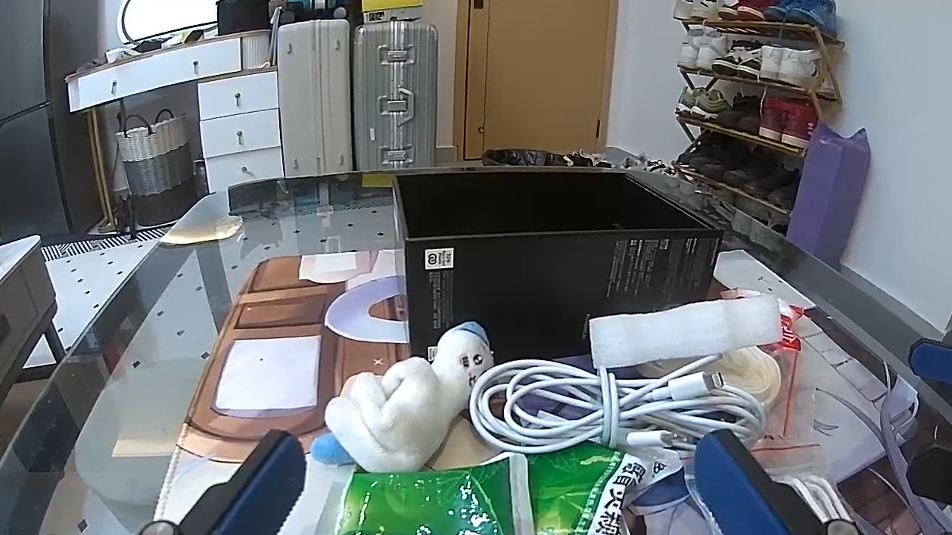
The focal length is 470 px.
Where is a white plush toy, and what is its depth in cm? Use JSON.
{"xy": [406, 408], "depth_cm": 16.5}
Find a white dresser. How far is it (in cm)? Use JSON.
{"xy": [201, 91], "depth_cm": 144.4}
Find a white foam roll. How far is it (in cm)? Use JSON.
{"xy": [686, 329], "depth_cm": 19.1}
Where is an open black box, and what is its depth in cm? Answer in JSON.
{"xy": [549, 257], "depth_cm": 22.2}
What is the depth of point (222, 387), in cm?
21.0
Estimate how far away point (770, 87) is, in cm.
129.8
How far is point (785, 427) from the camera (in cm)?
20.7
